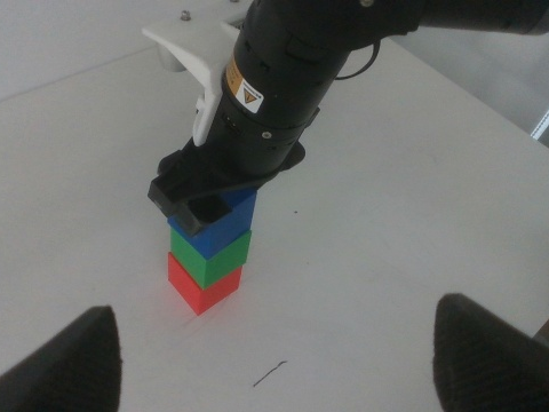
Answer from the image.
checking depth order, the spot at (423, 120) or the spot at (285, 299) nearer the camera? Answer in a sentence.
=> Of the spot at (423, 120) and the spot at (285, 299), the lower depth value goes to the spot at (285, 299).
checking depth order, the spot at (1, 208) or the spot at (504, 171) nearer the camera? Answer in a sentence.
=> Of the spot at (1, 208) and the spot at (504, 171), the lower depth value goes to the spot at (1, 208).
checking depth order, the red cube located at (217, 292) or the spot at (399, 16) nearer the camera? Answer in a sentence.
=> Of the red cube located at (217, 292) and the spot at (399, 16), the lower depth value goes to the spot at (399, 16).
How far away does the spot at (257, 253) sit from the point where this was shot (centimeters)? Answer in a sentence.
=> The distance between the lens and the spot at (257, 253) is 55.2 cm.
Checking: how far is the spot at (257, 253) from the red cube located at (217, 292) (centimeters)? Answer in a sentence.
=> A straight line from the spot at (257, 253) to the red cube located at (217, 292) would be 8.1 cm long.
